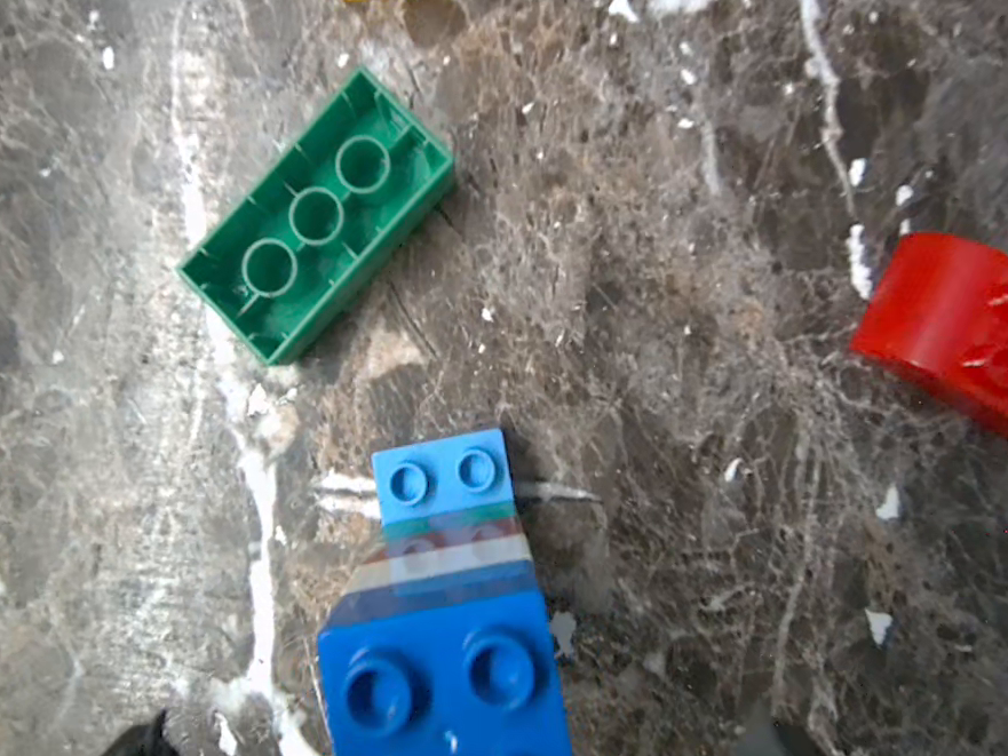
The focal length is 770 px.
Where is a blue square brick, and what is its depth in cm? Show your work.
Pixel: (453, 749)
Opposite edges: (319, 677), (552, 636)
Apparent span = sqrt((552 - 319)^2 + (677 - 636)^2) = 237 px
Actual span ≈ 3.2 cm
Depth = focal length * actual span / apparent span = 770 * 3.2 / 237 = 10.4 cm
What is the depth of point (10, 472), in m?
0.204
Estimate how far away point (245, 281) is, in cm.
18.3
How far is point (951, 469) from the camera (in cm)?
19.7
